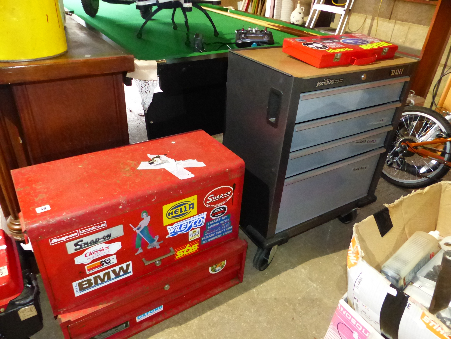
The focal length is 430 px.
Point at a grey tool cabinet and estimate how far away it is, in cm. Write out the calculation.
Pixel: (308, 139)
Edges: (254, 264), (349, 65)
Size in pixels = sqrt((349 - 254)^2 + (264 - 65)^2) = 221 px
Physical size ≈ 91.3 cm
Depth = focal length * physical size / size in pixels = 430 * 91.3 / 221 = 177.6 cm
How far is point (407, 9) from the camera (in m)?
3.19
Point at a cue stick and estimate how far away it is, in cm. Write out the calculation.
Pixel: (263, 23)
Edges: (200, 6), (318, 35)
Size in pixels = sqrt((318 - 200)^2 + (35 - 6)^2) = 122 px
Physical size ≈ 77.8 cm
Depth = focal length * physical size / size in pixels = 430 * 77.8 / 122 = 274.2 cm
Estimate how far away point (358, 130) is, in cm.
186.0
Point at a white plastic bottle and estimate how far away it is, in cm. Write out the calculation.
Pixel: (411, 258)
Edges: (389, 280), (437, 231)
Size in pixels = sqrt((437 - 389)^2 + (280 - 231)^2) = 69 px
Physical size ≈ 24.0 cm
Depth = focal length * physical size / size in pixels = 430 * 24.0 / 69 = 149.6 cm
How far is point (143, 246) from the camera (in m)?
1.51
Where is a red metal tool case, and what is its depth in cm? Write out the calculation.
Pixel: (338, 49)
Edges: (282, 49), (396, 49)
Size in pixels = 396 - 282 = 114 px
Physical size ≈ 45.4 cm
Depth = focal length * physical size / size in pixels = 430 * 45.4 / 114 = 171.2 cm
